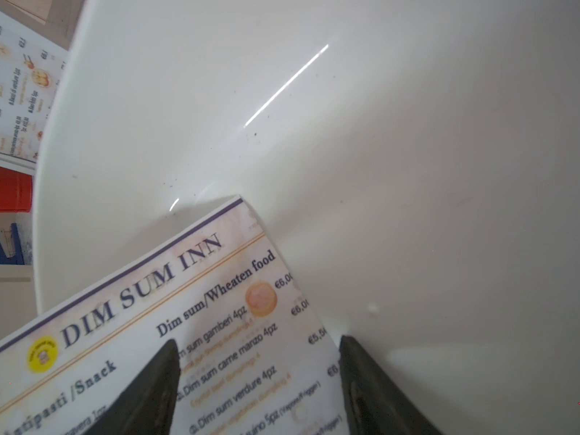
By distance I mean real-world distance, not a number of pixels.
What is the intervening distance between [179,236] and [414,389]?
0.358 feet

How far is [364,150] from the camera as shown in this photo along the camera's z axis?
90 mm

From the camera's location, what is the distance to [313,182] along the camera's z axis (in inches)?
3.98

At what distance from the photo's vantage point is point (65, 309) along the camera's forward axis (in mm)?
98

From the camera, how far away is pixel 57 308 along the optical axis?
9.7 centimetres

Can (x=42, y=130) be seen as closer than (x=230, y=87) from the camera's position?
No

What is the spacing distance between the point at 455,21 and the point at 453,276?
0.221 feet

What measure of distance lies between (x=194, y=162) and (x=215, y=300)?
0.214 feet

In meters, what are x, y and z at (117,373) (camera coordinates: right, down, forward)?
(-0.073, 0.062, 0.095)

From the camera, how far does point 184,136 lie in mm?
108

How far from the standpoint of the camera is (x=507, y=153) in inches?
2.82

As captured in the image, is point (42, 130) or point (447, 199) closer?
point (447, 199)

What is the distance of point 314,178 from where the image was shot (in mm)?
101

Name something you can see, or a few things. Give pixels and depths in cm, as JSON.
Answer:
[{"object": "sheet", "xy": [153, 302], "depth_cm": 10.4}]

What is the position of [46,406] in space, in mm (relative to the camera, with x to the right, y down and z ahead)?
(-99, 72, 88)

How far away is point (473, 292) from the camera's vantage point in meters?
0.079

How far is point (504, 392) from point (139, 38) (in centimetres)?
14.6

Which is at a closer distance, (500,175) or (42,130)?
(500,175)
